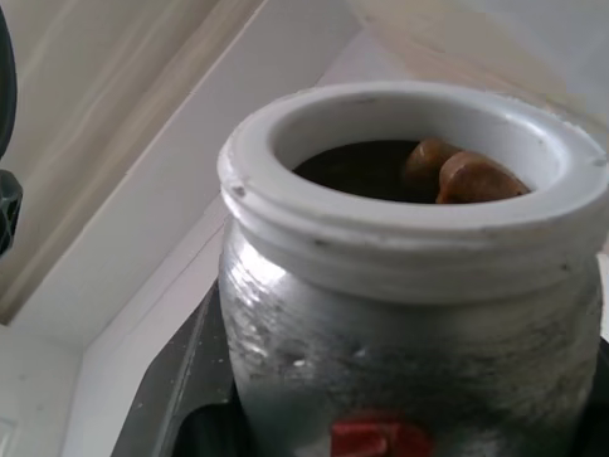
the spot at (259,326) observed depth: 5.6cm
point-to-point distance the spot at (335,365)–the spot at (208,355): 2.0cm
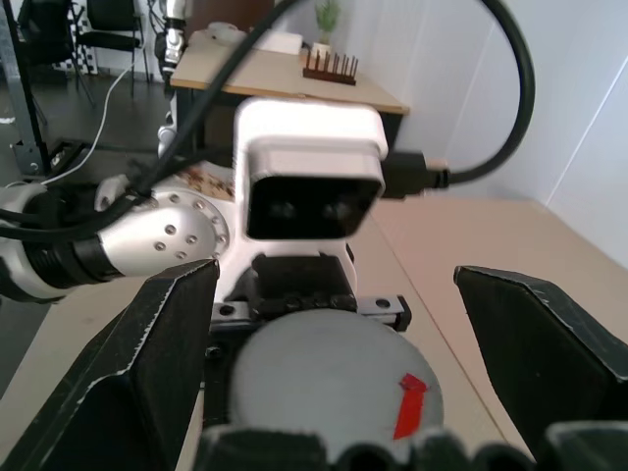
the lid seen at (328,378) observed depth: 9.4cm
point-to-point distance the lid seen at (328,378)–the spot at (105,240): 16.9cm
